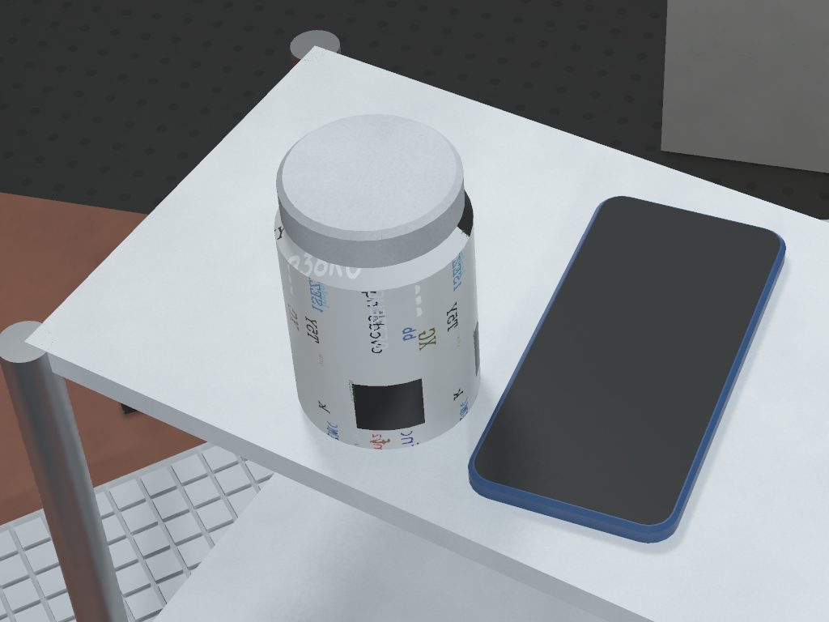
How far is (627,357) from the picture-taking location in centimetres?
66.2

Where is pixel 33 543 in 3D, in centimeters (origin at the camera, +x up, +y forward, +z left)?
(-12.9, 112.1, 21.2)

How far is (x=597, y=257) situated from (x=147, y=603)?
47.8 centimetres

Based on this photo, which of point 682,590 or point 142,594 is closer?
point 682,590

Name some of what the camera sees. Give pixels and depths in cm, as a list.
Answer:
- phone (630, 369): 65.8 cm

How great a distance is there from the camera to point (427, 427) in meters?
0.639

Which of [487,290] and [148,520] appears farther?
[148,520]

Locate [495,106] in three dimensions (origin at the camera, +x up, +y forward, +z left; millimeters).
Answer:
(268, 2646, -107)

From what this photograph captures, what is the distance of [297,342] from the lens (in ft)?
2.062

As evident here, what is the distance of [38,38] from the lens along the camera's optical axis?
110.26 inches

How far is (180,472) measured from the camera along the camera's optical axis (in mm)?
1151

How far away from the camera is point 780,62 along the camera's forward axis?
7.925 ft

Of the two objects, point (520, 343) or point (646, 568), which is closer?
point (646, 568)

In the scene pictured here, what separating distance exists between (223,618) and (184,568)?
0.264 m

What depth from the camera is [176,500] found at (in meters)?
1.137

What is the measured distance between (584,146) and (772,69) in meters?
1.733

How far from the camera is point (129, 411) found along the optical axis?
1.206 metres

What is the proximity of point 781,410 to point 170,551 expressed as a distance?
1.751 feet
